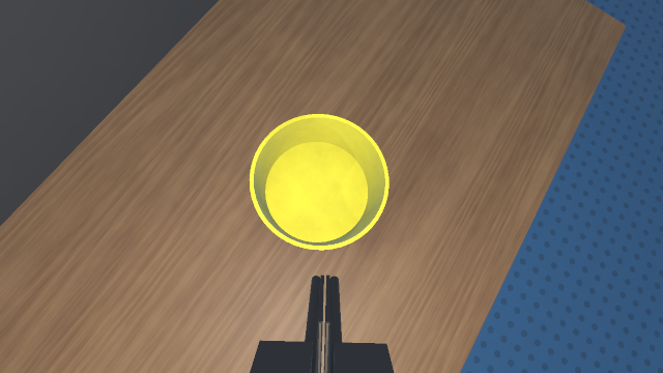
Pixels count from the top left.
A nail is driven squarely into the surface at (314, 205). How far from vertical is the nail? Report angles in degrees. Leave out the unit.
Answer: 0
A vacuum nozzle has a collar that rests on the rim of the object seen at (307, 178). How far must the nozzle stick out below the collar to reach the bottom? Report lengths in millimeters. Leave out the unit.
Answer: 65
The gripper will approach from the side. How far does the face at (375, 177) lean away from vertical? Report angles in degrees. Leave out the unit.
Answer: 5
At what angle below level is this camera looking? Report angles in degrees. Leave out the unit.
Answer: 77
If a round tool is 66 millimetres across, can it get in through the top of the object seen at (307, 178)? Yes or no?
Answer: Yes
